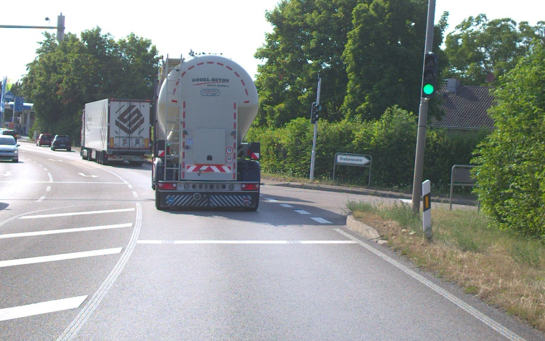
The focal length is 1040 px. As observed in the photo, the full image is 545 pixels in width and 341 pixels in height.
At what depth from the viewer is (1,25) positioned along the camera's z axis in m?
36.0

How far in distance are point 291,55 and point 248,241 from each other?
40.8 metres

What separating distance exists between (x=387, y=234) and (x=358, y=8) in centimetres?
3643

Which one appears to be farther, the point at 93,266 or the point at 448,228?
the point at 448,228

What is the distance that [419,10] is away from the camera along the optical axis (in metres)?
48.3

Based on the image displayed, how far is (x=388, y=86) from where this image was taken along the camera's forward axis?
46.9 m

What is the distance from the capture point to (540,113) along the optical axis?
19193 mm

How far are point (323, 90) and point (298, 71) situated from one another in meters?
2.61

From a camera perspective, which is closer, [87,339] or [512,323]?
[87,339]

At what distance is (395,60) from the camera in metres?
47.4

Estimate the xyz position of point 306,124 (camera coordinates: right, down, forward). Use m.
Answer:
(1.52, -2.07, 47.18)

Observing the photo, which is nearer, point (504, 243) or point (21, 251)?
point (21, 251)

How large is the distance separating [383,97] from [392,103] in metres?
0.63

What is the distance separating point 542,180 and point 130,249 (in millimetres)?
7404

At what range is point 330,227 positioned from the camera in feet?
66.9

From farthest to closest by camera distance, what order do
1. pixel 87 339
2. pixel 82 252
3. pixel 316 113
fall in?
pixel 316 113 > pixel 82 252 > pixel 87 339

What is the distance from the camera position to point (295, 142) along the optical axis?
47210mm

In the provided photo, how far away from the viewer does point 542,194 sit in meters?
18.5

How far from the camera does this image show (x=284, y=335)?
856 centimetres

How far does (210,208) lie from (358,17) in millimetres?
29073

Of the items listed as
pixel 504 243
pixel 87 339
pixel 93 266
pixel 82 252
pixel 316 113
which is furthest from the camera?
pixel 316 113

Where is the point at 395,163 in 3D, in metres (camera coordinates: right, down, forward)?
(5.06, -0.29, 42.93)

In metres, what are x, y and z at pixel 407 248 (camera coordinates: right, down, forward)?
(2.03, 1.16, 15.66)
